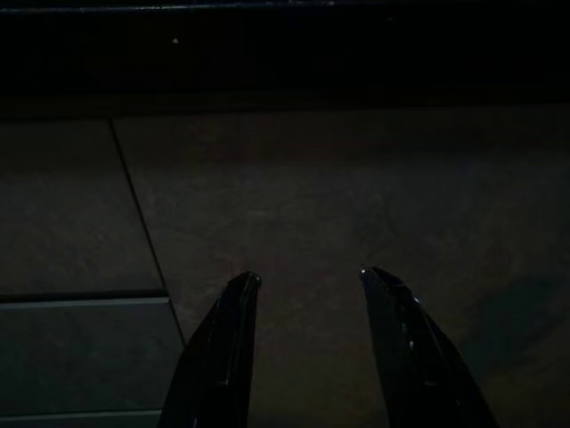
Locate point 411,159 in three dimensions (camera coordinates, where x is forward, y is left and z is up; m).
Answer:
(0.262, -0.090, 0.040)

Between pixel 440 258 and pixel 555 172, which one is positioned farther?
pixel 440 258

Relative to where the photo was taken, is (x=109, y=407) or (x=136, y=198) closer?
(x=136, y=198)

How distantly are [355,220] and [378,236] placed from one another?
0.03 m

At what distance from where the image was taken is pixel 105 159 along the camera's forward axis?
25.2 cm

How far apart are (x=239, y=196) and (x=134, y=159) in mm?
78

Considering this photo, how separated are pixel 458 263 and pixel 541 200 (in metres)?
0.09

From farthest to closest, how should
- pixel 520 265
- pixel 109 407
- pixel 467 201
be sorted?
1. pixel 109 407
2. pixel 520 265
3. pixel 467 201

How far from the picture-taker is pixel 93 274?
12.77 inches

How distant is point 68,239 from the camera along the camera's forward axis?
297 mm

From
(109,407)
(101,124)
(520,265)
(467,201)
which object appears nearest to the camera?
(101,124)

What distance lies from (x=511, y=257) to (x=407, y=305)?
1.008ft

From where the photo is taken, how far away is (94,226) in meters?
0.29

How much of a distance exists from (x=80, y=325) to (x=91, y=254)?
0.11 meters

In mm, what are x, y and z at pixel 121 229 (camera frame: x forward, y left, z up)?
(293, 137, -12)

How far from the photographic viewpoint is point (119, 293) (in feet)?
1.12

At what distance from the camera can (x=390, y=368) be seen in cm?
8.5

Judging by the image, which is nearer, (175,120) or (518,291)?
(175,120)

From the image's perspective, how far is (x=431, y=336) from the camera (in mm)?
77

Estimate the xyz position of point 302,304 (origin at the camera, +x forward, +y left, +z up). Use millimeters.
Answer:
(360, -13, -90)

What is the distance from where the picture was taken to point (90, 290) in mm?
338

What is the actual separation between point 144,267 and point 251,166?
0.14 meters

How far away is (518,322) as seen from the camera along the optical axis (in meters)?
0.40
